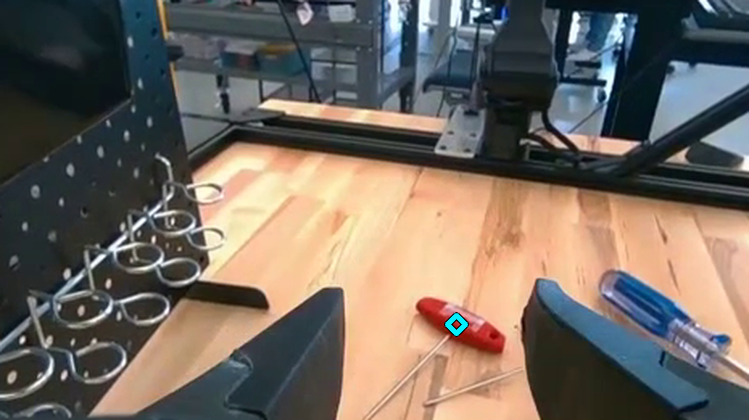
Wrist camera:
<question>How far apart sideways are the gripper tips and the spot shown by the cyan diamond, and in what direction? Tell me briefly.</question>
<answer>Maybe 0.043 m right.</answer>
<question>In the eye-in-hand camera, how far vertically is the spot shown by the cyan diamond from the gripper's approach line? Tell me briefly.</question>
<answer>I'd say 0.154 m down.</answer>
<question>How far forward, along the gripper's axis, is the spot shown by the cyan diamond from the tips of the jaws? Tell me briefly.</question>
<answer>The spot shown by the cyan diamond is 0.254 m ahead.</answer>
